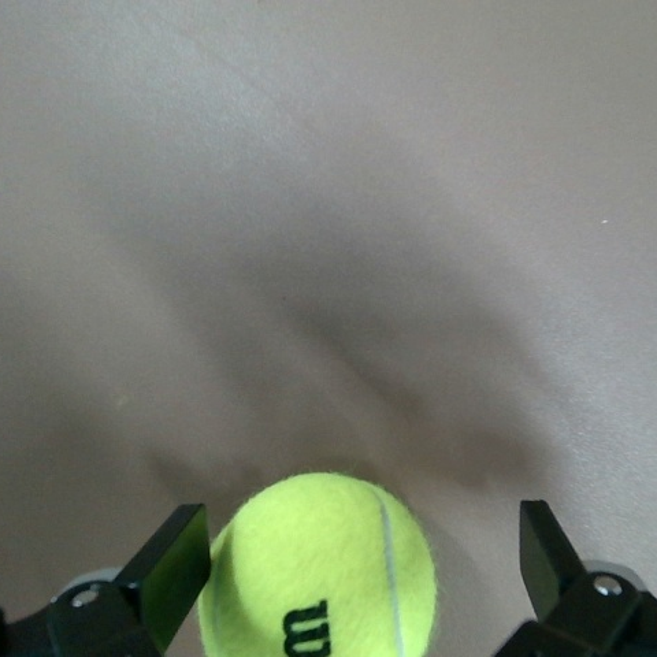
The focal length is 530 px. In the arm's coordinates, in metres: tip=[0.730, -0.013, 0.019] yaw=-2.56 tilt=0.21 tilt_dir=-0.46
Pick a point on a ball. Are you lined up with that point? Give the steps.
Ball: at (316, 570)
Where the gripper would land: (365, 523)
Error right in the image ≈ -0.006 m
Error up in the image ≈ -0.001 m
Image right, in the arm's axes = (cos(yaw), sin(yaw)) = (cos(-2.56), sin(-2.56)) = (-0.836, -0.549)
Image up, in the arm's axes = (-sin(yaw), cos(yaw)) = (0.549, -0.836)
Move = error right × image right + error up × image up = -0.006 × (-0.836, -0.549) + (-0.001) × (0.549, -0.836) = (0.004, 0.004) m
Target = tip + move = (0.730, -0.013) + (0.004, 0.004) = (0.734, -0.009) m
Length of the move = √(0.004² + 0.004²) = 0.006 m
Lined up (within 0.02 m)? 0.006 < 0.02, so yes
